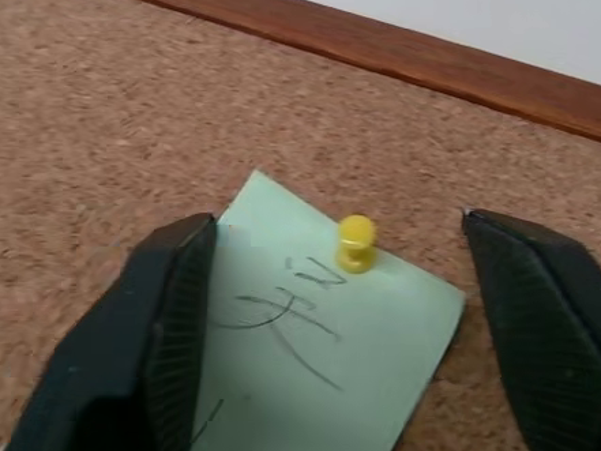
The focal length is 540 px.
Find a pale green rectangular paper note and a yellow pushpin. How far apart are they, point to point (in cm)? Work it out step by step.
Pale green rectangular paper note: pixel (311, 391), depth ~ 8.9 cm
Yellow pushpin: pixel (356, 252), depth ~ 9.7 cm
Offset across the image ~ 2.4 cm
Depth offset = 9.7 - 8.9 = 0.8 cm
Distance = sqrt(offset across the image**2 + depth offset**2) = sqrt(2.4**2 + 0.8**2) = 2.5 cm
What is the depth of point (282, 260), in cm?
10.3
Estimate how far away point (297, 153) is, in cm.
12.0
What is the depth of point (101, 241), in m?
0.106
